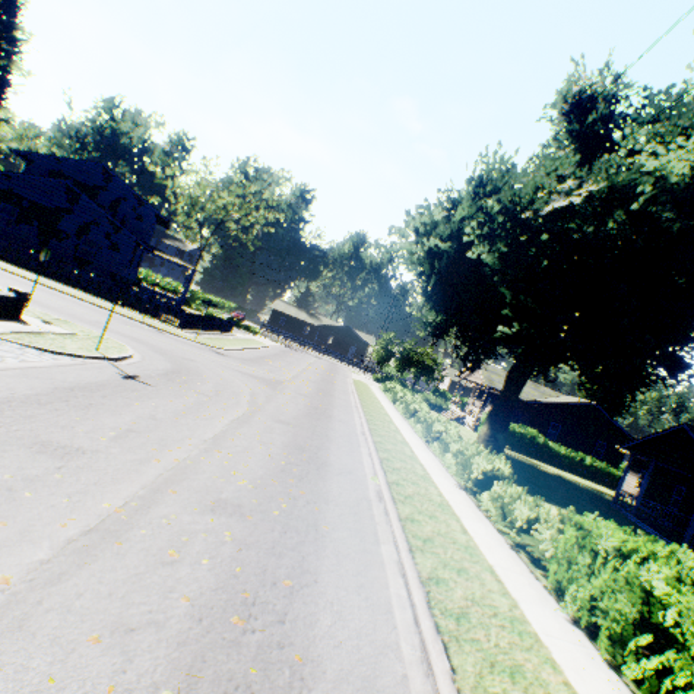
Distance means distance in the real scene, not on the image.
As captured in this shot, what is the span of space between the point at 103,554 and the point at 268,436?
7.84 m

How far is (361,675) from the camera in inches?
190

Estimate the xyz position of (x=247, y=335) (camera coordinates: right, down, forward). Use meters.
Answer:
(-10.89, -1.12, 53.96)

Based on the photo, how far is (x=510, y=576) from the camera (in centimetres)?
890

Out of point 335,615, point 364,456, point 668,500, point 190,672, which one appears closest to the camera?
point 190,672

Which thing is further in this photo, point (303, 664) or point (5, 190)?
point (5, 190)

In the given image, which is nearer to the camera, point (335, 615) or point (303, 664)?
point (303, 664)

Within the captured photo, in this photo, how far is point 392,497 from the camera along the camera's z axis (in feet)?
37.2

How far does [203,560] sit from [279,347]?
4975cm

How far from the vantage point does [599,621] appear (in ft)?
22.9

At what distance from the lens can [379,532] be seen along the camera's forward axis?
9.06 m

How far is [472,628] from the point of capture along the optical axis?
6.33 meters

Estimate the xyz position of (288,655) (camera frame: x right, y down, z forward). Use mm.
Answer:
(-590, 3201, 4769)

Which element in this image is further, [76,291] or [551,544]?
[76,291]

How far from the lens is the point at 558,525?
1042 centimetres

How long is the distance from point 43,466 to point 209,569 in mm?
3002

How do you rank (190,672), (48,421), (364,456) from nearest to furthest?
(190,672) → (48,421) → (364,456)

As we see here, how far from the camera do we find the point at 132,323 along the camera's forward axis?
85.9 ft

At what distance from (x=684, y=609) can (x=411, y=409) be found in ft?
78.5

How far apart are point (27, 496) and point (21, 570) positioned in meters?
1.58

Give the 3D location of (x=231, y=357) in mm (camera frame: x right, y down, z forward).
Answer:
(-6568, 693, 27956)

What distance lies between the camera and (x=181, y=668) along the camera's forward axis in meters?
4.17

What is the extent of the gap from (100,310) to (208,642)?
25.3 metres
